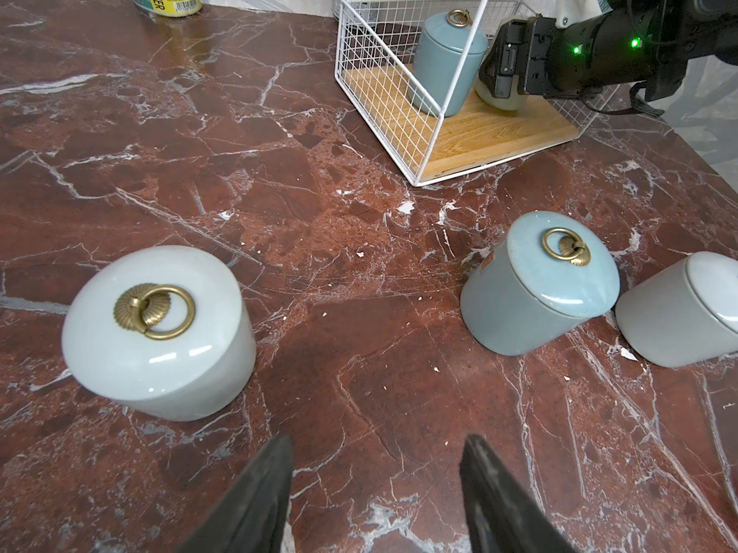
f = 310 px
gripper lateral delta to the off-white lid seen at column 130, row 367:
left: 104mm
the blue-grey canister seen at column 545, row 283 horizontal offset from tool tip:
right: 108mm
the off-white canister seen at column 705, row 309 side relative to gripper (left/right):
right
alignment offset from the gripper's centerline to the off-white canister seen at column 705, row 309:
right: 251mm, down: 40mm
